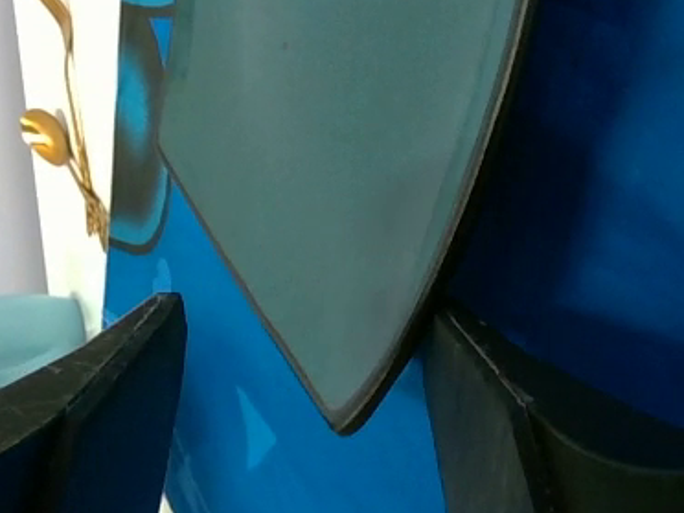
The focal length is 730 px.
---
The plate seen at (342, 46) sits 17 cm from the camera.
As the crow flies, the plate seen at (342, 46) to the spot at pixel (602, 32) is 7 cm.
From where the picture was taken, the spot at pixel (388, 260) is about 16 cm away.
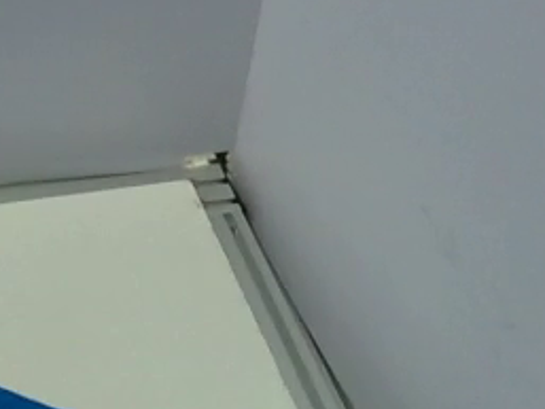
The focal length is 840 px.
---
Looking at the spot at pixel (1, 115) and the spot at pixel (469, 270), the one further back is the spot at pixel (1, 115).
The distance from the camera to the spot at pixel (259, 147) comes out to 78 cm.
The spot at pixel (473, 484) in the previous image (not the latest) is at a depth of 11 cm.
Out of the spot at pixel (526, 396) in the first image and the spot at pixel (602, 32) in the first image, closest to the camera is the spot at pixel (526, 396) in the first image.
